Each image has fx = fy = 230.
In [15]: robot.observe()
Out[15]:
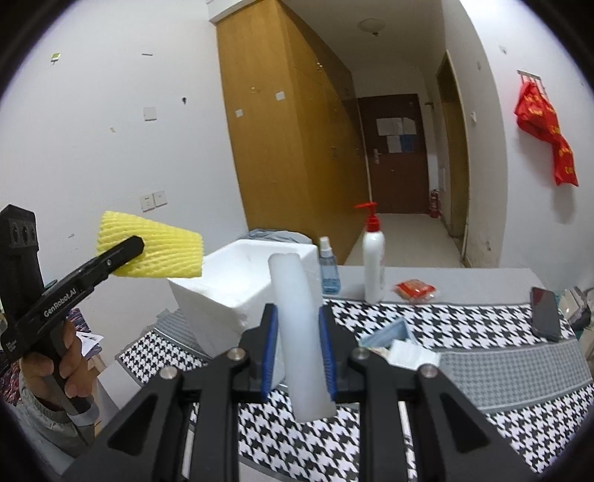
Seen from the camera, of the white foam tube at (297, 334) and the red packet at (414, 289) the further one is the red packet.
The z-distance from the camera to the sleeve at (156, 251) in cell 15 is 186 millimeters.
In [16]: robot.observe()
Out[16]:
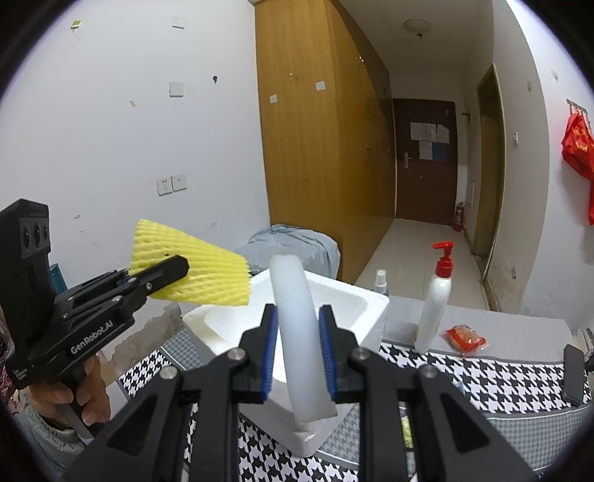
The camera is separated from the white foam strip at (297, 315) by 123 millimeters.
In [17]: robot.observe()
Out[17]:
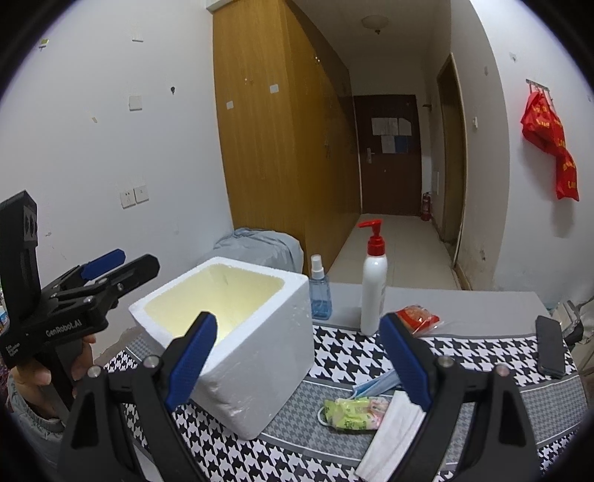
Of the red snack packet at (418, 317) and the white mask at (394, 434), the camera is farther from the red snack packet.
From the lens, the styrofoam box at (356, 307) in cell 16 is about 262 millimeters away.
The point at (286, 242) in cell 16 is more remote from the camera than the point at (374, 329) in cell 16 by 1263 millimeters.
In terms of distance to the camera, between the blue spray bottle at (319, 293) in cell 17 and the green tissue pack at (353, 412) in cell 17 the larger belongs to the blue spray bottle.
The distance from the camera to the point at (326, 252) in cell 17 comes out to 2022 millimeters.
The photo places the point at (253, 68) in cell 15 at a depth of 1226 millimeters.
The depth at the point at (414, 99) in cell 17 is 2632 millimeters.
